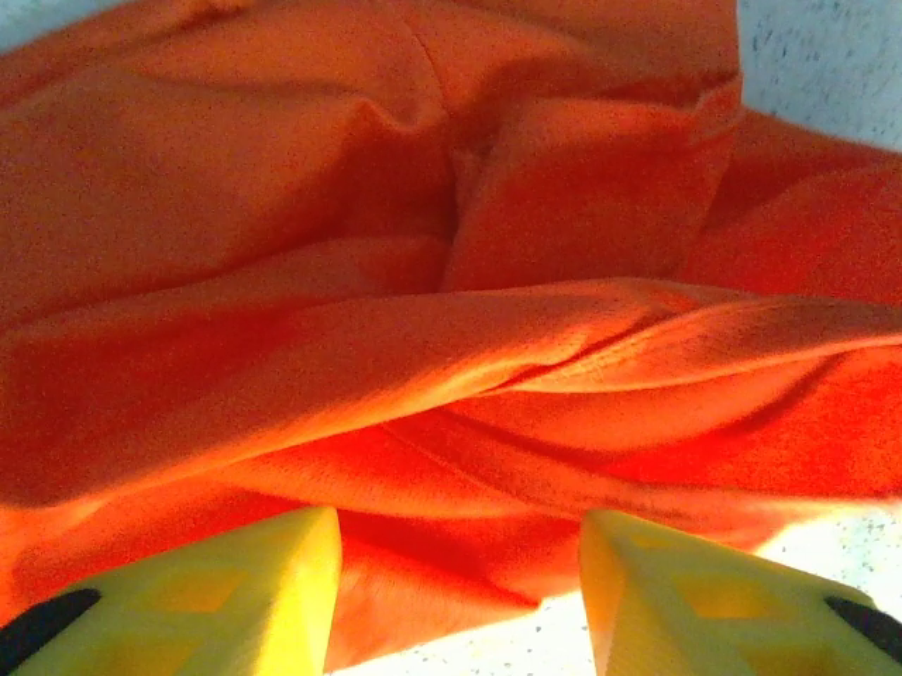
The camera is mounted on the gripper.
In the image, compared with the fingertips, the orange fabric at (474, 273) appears higher.
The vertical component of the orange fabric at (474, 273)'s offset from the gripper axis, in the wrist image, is 0.5 inches up.
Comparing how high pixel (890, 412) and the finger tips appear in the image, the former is higher.
